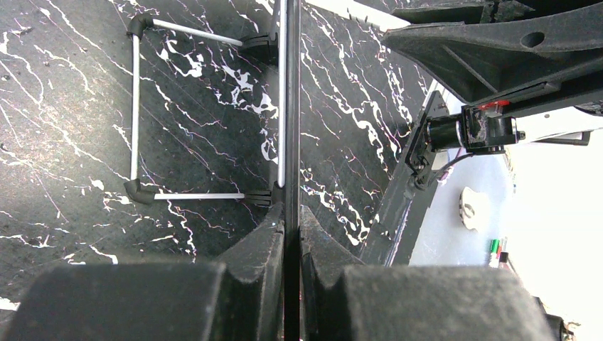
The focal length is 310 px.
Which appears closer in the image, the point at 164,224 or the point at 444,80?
the point at 444,80

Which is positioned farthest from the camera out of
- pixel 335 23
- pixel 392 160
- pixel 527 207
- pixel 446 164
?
pixel 527 207

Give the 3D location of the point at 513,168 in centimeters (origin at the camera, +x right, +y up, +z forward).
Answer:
(69.3, 1.6, 96.9)

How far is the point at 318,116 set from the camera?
39.3 cm

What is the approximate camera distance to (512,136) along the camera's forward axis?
0.455 metres

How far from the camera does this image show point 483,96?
0.202 m

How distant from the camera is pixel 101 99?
0.772 feet

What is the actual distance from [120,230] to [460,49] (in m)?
0.270

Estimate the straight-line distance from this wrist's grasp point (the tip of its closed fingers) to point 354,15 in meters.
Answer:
0.126

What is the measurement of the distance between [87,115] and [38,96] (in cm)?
3.1

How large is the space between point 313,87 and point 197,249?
0.238 metres

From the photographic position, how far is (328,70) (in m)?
0.411

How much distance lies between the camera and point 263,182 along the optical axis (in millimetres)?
331

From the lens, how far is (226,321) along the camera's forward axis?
37mm

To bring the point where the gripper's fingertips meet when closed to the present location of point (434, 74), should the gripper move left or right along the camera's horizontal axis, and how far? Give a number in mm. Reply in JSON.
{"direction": "right", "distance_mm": 95}

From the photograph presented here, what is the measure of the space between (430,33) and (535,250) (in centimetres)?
102.1

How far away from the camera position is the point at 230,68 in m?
0.313

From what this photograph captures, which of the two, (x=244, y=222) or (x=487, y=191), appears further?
(x=487, y=191)

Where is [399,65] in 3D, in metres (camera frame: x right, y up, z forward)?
(0.183, 0.191, 0.536)

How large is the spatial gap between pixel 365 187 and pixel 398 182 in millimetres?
92

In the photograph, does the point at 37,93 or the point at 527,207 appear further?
the point at 527,207

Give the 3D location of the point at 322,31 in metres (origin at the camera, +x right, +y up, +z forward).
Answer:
(0.036, 0.190, 0.408)

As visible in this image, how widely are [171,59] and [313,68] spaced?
18.4 cm

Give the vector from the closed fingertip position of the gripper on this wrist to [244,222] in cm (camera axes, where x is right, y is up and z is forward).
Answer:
(-5.0, -3.2, 16.3)

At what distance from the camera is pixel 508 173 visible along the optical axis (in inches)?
36.87

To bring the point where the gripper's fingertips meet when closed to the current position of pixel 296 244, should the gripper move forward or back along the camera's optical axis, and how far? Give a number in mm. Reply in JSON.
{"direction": "back", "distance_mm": 39}

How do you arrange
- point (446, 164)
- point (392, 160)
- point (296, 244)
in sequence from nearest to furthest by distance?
point (296, 244), point (392, 160), point (446, 164)
